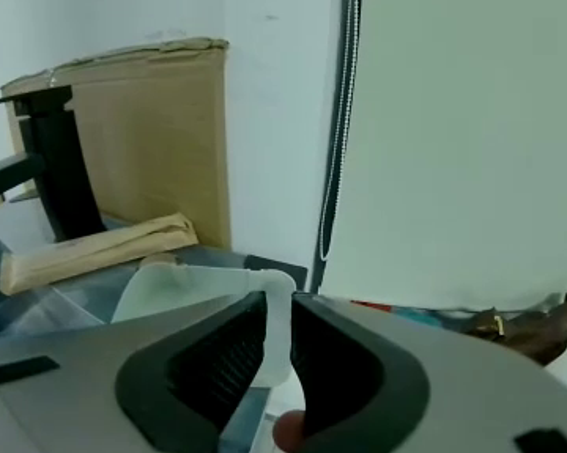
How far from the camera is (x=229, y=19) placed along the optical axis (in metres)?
0.148

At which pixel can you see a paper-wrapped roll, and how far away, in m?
[100, 249], 0.206 m

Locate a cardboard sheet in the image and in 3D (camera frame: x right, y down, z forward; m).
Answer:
(163,136), at (-0.124, -0.087, 0.213)

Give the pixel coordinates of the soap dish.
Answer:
(151,293)

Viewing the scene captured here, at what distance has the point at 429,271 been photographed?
0.481 meters

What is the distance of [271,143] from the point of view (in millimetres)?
203

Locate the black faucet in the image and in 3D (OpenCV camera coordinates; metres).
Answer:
[62,161], at (-0.223, -0.053, 0.181)

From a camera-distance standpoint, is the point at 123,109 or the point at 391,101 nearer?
the point at 123,109

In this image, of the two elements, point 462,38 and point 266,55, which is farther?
point 462,38

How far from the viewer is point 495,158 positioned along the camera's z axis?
0.332 m

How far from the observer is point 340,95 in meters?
0.335

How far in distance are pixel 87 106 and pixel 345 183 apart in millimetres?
419

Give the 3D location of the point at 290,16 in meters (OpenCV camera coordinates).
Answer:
(0.006, -0.161, 0.138)

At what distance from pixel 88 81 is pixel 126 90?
76 mm

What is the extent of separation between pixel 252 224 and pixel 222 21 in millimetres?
202

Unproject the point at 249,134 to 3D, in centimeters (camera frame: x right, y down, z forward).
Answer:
(-3.1, -8.3, 20.3)

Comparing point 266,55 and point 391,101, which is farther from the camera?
point 391,101

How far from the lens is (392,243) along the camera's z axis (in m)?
0.464

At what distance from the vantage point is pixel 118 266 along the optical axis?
0.219 meters

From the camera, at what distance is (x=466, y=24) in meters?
0.231

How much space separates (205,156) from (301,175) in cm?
9.5
